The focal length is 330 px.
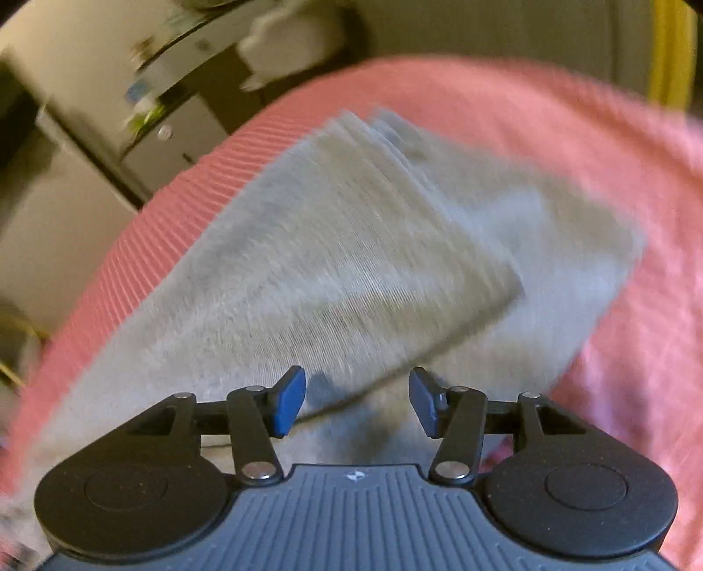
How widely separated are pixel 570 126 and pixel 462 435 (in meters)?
0.30

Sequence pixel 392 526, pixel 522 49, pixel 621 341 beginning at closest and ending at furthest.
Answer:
1. pixel 392 526
2. pixel 621 341
3. pixel 522 49

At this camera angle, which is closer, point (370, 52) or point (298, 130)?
point (298, 130)

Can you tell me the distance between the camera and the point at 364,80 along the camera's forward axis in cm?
40.3

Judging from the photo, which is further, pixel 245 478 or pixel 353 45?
pixel 353 45

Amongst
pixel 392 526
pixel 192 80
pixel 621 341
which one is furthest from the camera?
pixel 192 80

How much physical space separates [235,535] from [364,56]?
1.60 meters

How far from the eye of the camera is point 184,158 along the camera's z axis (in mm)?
1116

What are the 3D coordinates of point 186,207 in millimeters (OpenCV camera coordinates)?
(-233, -121, 376)

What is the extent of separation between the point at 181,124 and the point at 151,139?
0.449 ft

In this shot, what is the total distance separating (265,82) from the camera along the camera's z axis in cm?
104.5

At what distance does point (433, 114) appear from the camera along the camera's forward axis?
291 millimetres

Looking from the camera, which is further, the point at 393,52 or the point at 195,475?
the point at 393,52

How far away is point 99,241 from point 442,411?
198.1cm

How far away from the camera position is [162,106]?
1024 mm

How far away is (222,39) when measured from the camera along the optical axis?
2.927ft

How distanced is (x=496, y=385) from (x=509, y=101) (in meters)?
0.30

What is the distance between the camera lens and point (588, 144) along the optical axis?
206 millimetres

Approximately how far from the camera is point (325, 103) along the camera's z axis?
0.39 meters

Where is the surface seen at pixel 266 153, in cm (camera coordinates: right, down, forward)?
(-11.9, -18.3, 36.8)

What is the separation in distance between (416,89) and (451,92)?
0.05 metres

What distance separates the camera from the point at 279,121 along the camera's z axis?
0.41 m

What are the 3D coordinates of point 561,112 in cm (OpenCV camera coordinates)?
(19.5, -18.3, 23.8)
